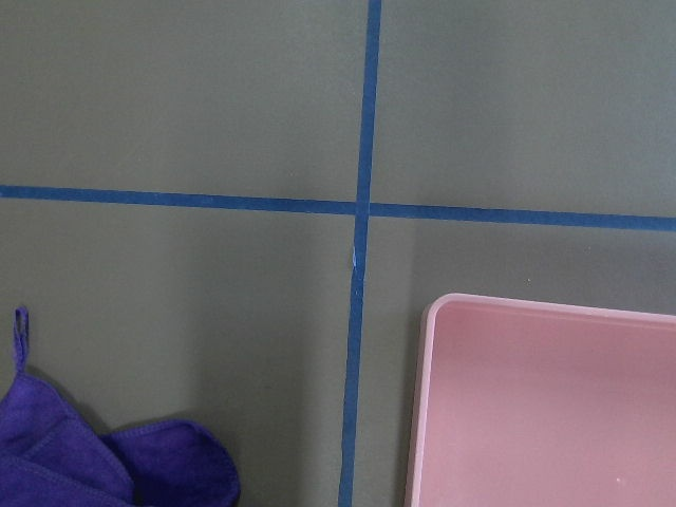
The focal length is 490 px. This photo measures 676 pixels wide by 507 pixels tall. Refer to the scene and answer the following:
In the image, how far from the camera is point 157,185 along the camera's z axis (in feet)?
1.257

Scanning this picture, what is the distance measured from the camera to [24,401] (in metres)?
0.374

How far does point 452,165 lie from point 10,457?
0.392 m

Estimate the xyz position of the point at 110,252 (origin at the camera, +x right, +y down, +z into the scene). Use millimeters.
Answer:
(-179, 1, 383)

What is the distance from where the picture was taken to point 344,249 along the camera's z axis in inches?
14.67

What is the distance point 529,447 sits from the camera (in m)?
0.355

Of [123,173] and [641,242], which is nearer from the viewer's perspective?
[641,242]

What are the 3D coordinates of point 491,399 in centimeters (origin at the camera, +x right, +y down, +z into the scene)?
(11.2, 10.9, 35.9)

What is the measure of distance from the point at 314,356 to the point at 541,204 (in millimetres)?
206

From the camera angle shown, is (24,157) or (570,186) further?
(24,157)

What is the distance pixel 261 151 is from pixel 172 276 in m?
0.119

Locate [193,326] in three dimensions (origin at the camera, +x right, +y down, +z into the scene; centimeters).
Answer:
(-11.2, 5.8, 37.7)

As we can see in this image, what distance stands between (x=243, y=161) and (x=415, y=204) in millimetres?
137

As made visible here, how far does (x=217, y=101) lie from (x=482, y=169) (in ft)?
0.695

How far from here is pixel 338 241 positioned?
373mm

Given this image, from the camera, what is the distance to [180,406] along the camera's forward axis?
14.75 inches

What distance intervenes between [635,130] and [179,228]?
354 millimetres

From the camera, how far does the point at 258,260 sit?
1.234 ft

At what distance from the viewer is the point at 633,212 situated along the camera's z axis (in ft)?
1.188

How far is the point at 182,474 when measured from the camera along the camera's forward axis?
14.46 inches
